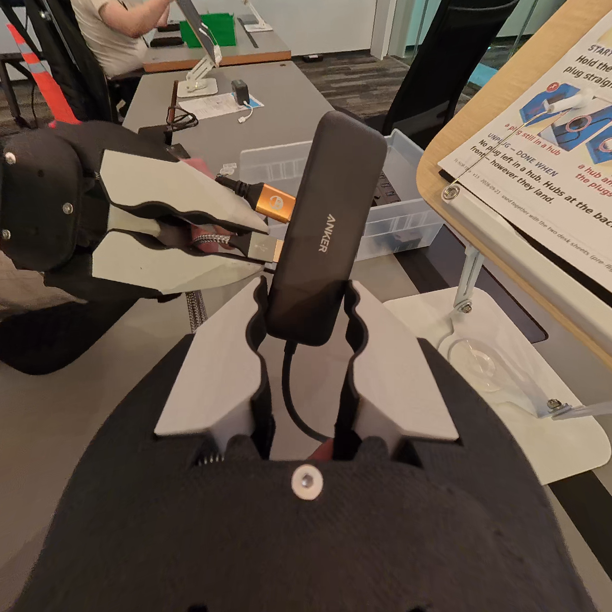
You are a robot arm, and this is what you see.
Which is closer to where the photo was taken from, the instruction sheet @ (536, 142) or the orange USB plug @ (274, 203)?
orange USB plug
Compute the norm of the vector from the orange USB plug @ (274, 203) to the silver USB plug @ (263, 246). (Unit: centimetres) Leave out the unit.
2.3
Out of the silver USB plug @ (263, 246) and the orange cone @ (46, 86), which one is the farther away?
orange cone
